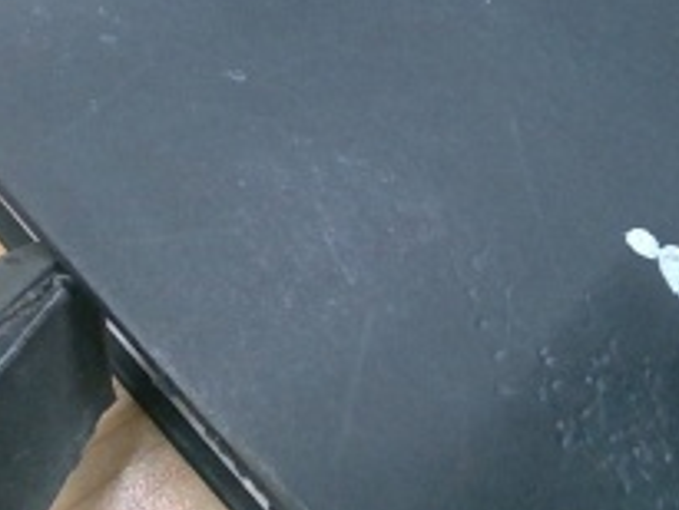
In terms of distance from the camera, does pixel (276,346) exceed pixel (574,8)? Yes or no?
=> no
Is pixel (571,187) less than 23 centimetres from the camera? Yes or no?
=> yes
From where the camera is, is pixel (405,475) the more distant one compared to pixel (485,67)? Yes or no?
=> no
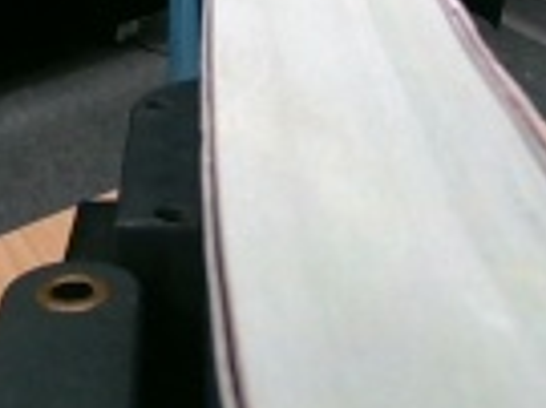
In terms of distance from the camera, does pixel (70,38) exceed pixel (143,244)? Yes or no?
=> yes
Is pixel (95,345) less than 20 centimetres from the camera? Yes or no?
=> yes
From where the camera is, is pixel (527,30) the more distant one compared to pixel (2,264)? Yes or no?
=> yes
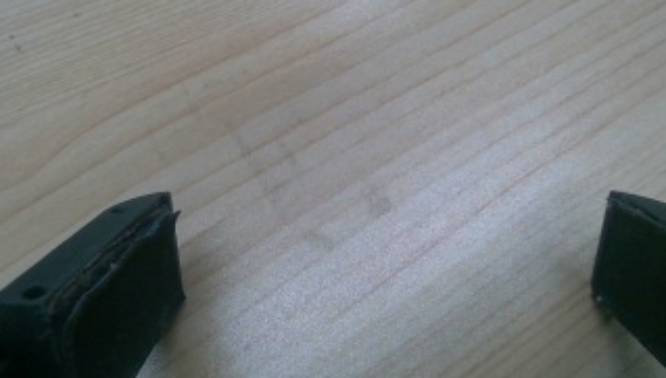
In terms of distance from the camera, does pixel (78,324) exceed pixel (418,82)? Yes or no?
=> no
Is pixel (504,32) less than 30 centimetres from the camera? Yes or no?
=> yes
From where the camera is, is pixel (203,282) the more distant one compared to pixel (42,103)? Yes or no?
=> no
